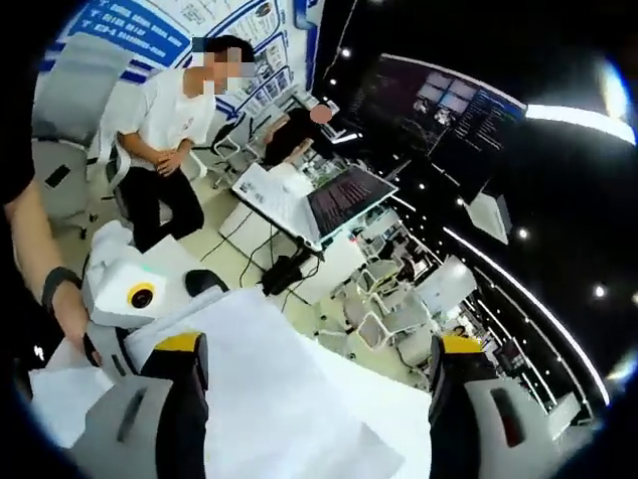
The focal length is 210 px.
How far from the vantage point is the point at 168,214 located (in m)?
0.884

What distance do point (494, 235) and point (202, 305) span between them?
145.27 inches

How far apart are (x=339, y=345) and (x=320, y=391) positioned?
82.78 inches

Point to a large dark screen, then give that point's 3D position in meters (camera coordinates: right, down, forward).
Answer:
[440, 104], at (0.352, -0.396, 0.447)

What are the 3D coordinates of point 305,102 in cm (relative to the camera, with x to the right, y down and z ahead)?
(-29.6, -299.8, 391.2)

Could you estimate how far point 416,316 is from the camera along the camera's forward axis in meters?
1.769

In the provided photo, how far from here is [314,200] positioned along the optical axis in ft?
2.387

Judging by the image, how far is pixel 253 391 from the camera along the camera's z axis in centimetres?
11.7

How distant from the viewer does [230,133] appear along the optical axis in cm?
223.5

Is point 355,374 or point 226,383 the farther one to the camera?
point 355,374

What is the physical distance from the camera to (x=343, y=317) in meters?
2.514

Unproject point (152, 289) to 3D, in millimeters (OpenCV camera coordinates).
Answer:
(-139, 41, 133)

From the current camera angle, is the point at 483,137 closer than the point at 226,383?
No

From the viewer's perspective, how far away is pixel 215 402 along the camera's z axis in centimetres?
10.4

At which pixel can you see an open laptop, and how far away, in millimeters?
(319, 194), 741 millimeters

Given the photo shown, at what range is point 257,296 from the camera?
0.151m

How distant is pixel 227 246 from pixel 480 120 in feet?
6.296

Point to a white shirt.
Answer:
[167, 124]

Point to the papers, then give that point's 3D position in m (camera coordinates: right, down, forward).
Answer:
[289, 401], at (-0.021, 0.116, 0.119)

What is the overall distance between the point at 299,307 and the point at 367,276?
1.200 m

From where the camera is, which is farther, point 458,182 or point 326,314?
point 326,314
